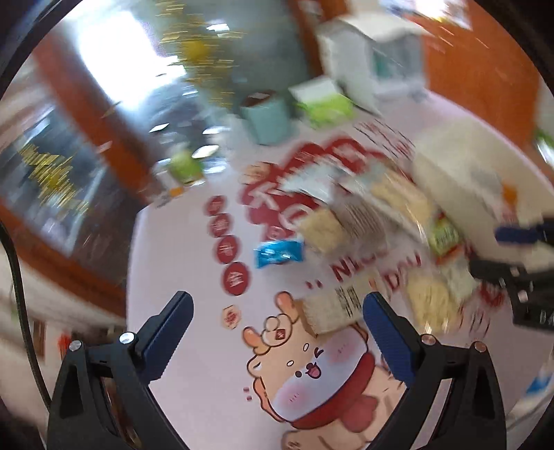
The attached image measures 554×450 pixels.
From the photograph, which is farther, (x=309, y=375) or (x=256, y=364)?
(x=256, y=364)

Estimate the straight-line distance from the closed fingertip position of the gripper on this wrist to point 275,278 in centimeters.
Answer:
20.6

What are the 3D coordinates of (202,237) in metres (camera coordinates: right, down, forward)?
(-0.155, 0.006, 0.436)

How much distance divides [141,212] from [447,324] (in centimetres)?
79.8

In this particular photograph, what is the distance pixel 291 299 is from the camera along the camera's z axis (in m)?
0.306

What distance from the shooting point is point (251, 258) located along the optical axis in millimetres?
367

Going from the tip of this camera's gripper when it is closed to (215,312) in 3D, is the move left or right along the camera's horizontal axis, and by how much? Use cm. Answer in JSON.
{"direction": "left", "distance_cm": 10.1}

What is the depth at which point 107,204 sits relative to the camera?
1263 millimetres

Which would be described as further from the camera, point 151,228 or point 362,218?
point 151,228

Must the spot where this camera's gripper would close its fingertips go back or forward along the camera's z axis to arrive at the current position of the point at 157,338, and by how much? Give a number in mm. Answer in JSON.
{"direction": "back", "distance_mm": 63}

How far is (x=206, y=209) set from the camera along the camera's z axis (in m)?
0.480

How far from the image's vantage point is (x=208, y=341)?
1.009 ft

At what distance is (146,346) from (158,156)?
2.050 ft

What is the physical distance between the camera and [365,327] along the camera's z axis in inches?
9.79

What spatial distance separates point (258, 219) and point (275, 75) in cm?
44.0

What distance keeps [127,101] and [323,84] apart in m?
0.539

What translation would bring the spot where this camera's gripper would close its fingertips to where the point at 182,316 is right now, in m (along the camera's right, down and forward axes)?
(-0.045, 0.006, -0.038)

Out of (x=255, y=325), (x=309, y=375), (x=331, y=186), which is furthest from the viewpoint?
(x=331, y=186)

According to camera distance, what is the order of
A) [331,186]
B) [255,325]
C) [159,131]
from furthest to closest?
[159,131] > [331,186] > [255,325]

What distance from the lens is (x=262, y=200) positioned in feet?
1.428

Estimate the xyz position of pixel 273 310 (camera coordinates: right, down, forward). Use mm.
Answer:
(-4, 113, 305)

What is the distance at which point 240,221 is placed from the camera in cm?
42.3

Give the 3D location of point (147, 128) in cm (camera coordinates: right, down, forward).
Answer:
(-35.8, -29.7, 46.2)

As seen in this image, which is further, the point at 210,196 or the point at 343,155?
the point at 210,196

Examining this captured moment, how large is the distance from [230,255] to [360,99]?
53.1 cm

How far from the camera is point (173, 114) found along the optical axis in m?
0.468

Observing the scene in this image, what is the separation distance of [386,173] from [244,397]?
41.6cm
